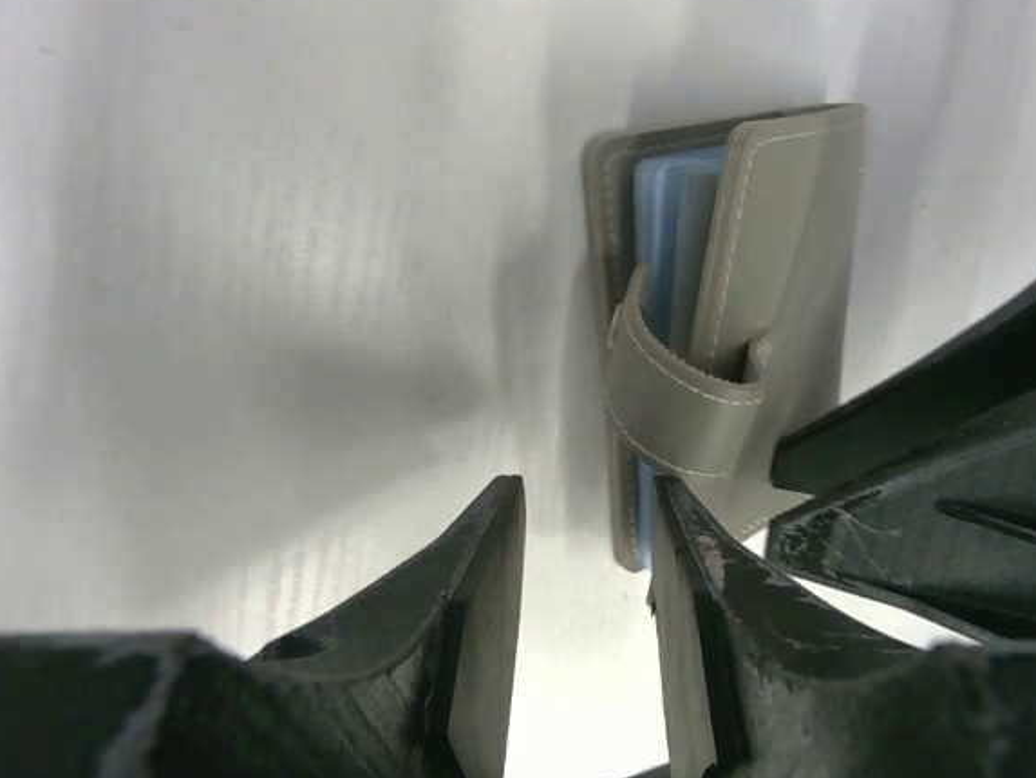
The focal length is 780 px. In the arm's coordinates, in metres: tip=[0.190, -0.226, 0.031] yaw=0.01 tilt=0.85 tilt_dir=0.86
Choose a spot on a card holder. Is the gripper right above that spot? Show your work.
Card holder: at (704, 402)
Spot straight below the gripper: (519, 456)
Error right in the image: about 0.016 m
Error up in the image: about 0.019 m
Image right, in the arm's axes = (cos(yaw), sin(yaw)) = (cos(0.01), sin(0.01)) = (1.000, 0.010)
Image up, in the arm's axes = (-sin(yaw), cos(yaw)) = (-0.010, 1.000)
Move = error right * image right + error up * image up = 0.016 * (1.000, 0.010) + 0.019 * (-0.010, 1.000) = (0.016, 0.019) m
Goal = tip + move = (0.190, -0.226) + (0.016, 0.019) = (0.206, -0.207) m
Length of the move = sqrt(0.016^2 + 0.019^2) = 0.025 m
Lined up (within 0.02 m)? 0.025 >= 0.02, so no
